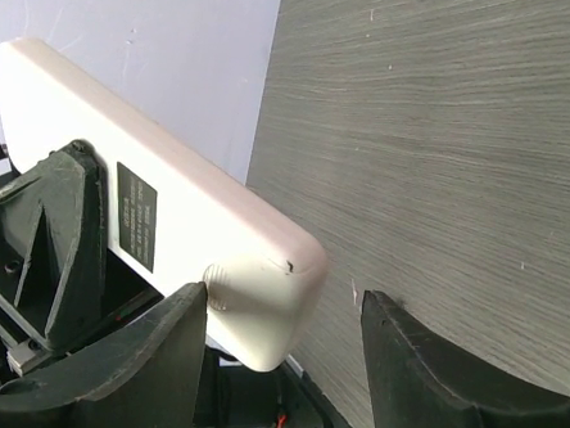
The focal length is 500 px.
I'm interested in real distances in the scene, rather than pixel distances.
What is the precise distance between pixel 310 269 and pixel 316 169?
388mm

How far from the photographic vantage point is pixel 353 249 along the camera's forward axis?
1.399ft

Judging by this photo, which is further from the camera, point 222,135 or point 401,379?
point 222,135

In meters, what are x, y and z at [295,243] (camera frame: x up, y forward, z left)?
(-0.007, 0.126, -0.003)

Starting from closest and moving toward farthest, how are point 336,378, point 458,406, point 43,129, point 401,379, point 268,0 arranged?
point 458,406, point 401,379, point 43,129, point 336,378, point 268,0

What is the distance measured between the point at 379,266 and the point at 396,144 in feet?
0.31

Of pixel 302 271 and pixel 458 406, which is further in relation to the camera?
pixel 302 271

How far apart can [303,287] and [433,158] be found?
0.831ft

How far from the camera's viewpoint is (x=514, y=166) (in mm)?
287

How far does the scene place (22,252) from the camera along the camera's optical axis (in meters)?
0.20

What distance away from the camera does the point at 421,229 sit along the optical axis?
35.1 centimetres

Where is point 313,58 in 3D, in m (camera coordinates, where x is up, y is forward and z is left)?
(0.165, 0.544, -0.031)

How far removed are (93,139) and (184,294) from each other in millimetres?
55

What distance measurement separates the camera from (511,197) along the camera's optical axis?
28.5 cm

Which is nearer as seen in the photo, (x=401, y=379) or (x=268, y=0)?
(x=401, y=379)

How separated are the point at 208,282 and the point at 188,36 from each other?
0.60m

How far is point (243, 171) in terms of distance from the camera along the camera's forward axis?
709 millimetres

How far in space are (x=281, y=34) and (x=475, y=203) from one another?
40.8cm

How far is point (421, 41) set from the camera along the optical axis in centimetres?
37.8

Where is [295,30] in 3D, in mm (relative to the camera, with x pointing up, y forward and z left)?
(214, 597, -13)

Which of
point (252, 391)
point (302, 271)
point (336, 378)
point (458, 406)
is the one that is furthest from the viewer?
point (252, 391)

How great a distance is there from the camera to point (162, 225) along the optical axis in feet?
0.48

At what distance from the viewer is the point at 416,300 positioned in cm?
34.7
